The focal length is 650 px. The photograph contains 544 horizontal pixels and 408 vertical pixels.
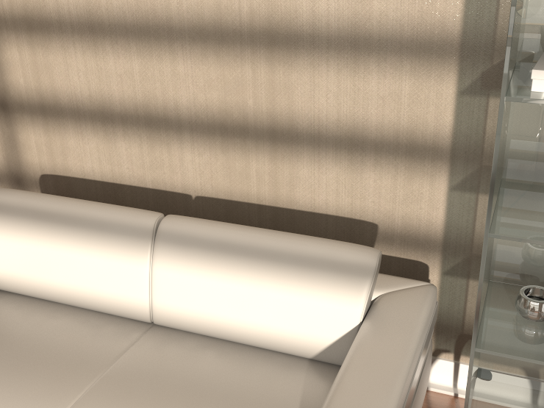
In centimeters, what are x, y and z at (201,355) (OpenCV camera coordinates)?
(-22, 47, 202)

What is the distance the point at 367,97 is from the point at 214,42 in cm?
57

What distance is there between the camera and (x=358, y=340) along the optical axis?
1.77 m

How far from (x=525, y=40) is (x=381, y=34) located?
0.52m

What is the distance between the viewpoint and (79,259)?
87.4 inches

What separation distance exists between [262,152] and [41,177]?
41.6 inches

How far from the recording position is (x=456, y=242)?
2.19 meters

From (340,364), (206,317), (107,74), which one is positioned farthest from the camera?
(107,74)

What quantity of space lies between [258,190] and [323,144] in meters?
0.33

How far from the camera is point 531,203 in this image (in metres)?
1.61

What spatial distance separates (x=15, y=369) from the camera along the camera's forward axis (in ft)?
6.52

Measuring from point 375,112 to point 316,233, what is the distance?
52cm

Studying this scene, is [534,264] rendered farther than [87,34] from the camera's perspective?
No

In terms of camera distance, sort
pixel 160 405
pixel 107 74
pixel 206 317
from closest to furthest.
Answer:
pixel 160 405, pixel 206 317, pixel 107 74

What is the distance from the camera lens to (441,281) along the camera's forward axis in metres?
2.27

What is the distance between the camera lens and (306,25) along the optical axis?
82.5 inches

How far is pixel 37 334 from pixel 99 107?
0.90 metres

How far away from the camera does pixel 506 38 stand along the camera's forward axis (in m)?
1.88

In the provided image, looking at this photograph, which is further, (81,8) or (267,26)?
(81,8)

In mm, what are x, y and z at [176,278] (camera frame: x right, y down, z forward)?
(-304, 236, 2090)

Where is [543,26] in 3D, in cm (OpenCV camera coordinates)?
(67, -44, 157)

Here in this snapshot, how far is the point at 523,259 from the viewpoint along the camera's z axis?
6.01 ft

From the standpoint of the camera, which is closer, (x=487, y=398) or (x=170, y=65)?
(x=487, y=398)
